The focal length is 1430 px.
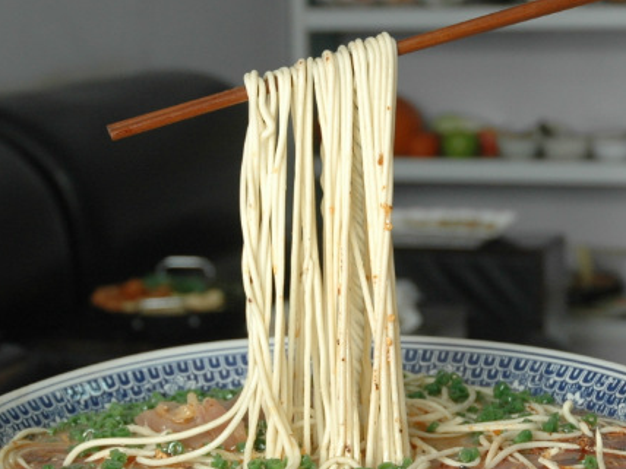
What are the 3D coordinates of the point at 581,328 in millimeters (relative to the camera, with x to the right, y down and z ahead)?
(793, 276, 4184)

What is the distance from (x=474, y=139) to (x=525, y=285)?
0.83 metres

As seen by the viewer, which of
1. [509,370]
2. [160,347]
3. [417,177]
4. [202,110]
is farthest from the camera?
[417,177]

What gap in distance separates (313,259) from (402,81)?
3.82m

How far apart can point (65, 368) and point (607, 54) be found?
2732 mm

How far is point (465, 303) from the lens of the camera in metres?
3.66

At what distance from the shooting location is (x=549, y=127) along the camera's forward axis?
4.32 meters

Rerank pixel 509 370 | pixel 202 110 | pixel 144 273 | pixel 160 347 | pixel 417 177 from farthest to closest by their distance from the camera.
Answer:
pixel 417 177 > pixel 144 273 > pixel 160 347 > pixel 509 370 > pixel 202 110

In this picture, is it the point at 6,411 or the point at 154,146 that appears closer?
the point at 6,411

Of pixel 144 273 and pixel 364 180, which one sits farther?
pixel 144 273

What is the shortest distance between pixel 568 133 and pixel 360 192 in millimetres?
3476

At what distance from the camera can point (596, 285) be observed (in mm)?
4259

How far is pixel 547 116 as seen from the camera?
4.56m

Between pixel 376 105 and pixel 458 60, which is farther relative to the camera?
pixel 458 60

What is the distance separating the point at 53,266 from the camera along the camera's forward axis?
2.53 metres

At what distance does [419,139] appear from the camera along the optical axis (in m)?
4.33

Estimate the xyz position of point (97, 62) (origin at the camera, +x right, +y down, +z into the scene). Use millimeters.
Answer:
(-512, -409, 3426)

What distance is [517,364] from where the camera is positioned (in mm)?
1047

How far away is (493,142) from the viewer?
433cm

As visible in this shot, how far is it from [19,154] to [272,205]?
6.04 ft

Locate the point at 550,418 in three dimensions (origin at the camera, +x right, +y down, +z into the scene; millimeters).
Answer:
(156, 121, 929)

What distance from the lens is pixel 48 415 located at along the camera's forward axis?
0.98 meters

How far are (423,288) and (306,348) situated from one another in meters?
2.77
